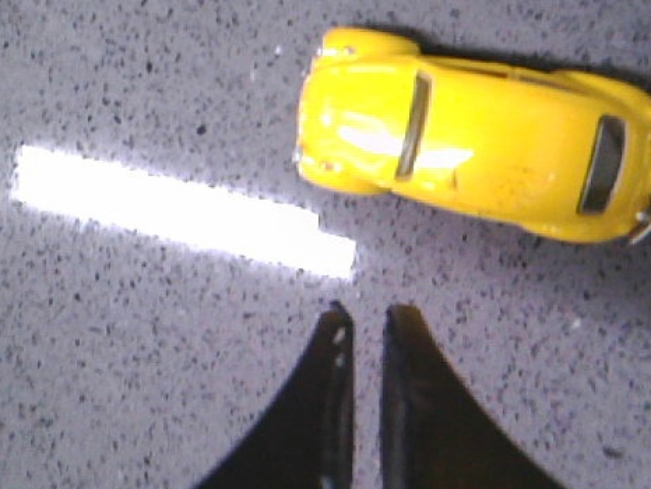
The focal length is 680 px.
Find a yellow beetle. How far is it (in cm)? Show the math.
Pixel: (567, 155)
Edges: (472, 214), (505, 64)
Size in pixels = sqrt((505 - 472)**2 + (214 - 64)**2) = 154 px
True size ~ 4.1 cm
Distance = focal length * true size / size in pixels = 680 * 4.1 / 154 = 18.1 cm
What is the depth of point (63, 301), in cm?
24.1
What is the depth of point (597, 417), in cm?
21.5
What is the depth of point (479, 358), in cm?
22.0
